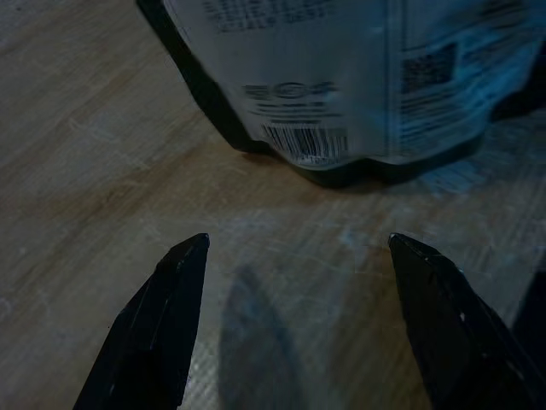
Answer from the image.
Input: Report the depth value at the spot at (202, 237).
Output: Around 10.5 cm.
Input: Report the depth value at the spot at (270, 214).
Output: Around 14.3 cm.
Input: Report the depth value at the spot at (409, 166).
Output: Around 12.7 cm.
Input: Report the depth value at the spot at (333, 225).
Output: Around 13.4 cm.
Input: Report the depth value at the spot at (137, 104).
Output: Around 20.5 cm.
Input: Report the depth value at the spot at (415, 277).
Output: Around 9.1 cm.
